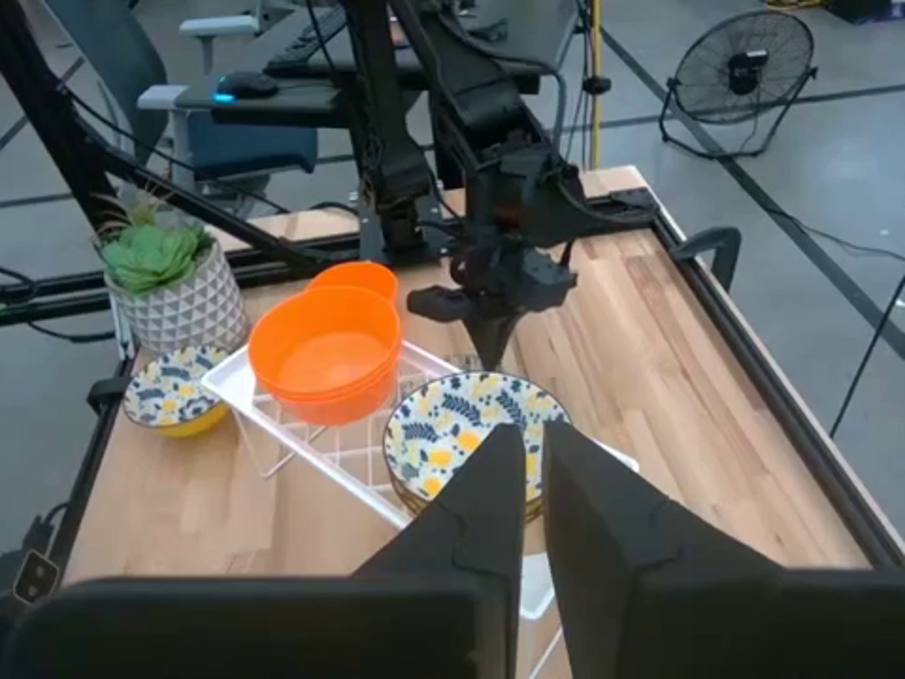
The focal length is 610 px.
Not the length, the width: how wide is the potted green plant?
About 128 millimeters.
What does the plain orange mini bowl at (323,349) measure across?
About 116 millimeters.
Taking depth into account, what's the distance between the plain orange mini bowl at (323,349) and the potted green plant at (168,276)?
About 270 millimeters.
